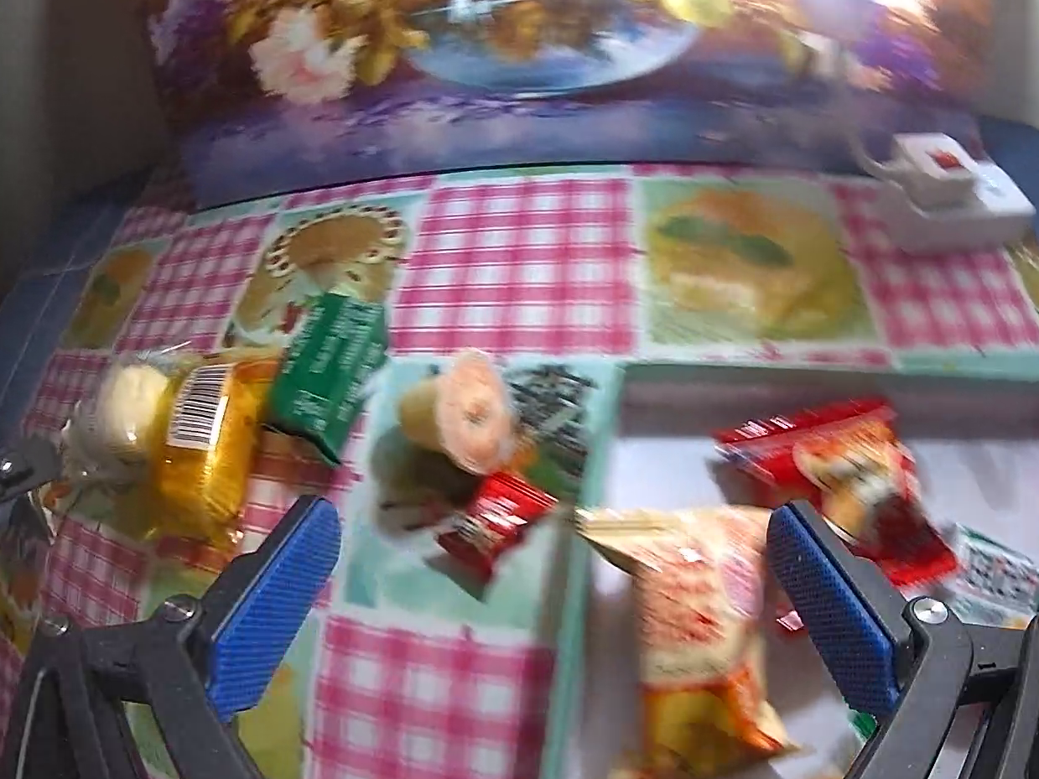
Input: I need the width of the small red packet at <505, 508>. Report lengths in centimeters. No need to be exact. Write numbers in words.
Output: two centimetres
Input: How far does the camera sit from the small red packet at <505, 508>? Report lengths in centimeters. No need to be exact. Write numbers in words.
Output: nineteen centimetres
Input: Tell me how far it is between the small red packet at <505, 508> and the shallow tray at <980, 439>. Report lengths in centimeters. No need to be exact. Write numbers in words.
Output: twenty-two centimetres
Input: What's the camera depth reading for the shallow tray? Report lengths in centimeters. No need to be exact. Write numbers in words.
Output: seventeen centimetres
